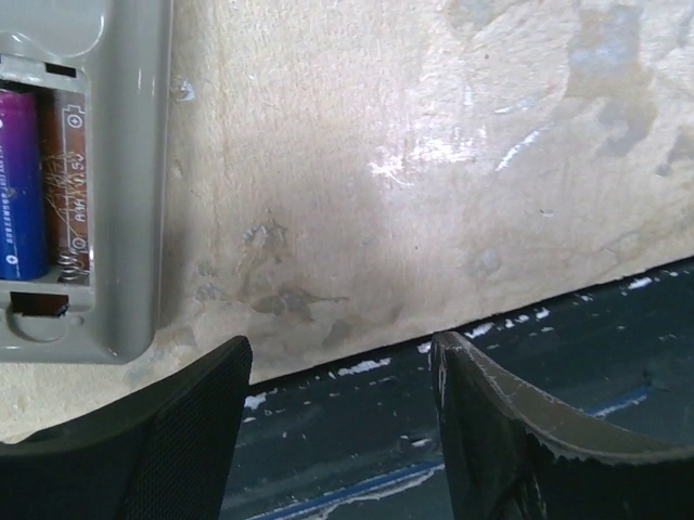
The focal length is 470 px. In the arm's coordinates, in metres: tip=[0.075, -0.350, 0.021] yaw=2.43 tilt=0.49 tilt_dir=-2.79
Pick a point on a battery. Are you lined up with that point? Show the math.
Battery: pixel (4, 100)
Going straight down, the gripper lands at: (338, 320)
Gap right in the image ≈ -0.071 m
Gap up in the image ≈ 0.075 m
Image right, in the arm's axes = (cos(yaw), sin(yaw)) = (cos(2.43), sin(2.43)) = (-0.757, 0.653)
Image up, in the arm's axes = (-sin(yaw), cos(yaw)) = (-0.653, -0.757)
Move = gap right · image right + gap up · image up = -0.071 · (-0.757, 0.653) + 0.075 · (-0.653, -0.757) = (0.005, -0.103) m
New position = tip + move = (0.075, -0.350) + (0.005, -0.103) = (0.080, -0.453) m
Length of the move = √(0.005² + (-0.103)²) = 0.103 m
Lined up (within 0.02 m)? 0.103 ≥ 0.02, so no
